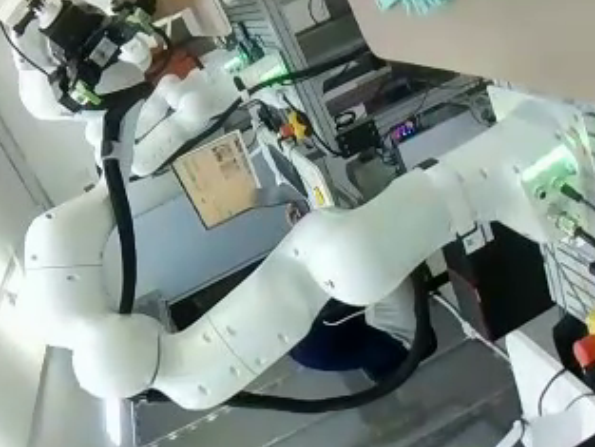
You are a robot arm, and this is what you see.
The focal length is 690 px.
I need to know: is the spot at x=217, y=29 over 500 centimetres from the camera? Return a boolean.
false
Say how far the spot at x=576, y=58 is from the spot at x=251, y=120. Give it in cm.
250.2 centimetres
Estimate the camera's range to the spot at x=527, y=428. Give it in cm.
113.8 centimetres
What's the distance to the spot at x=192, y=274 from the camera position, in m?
6.296 metres
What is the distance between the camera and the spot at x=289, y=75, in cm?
229.0 centimetres
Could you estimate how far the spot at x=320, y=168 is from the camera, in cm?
250.8 centimetres
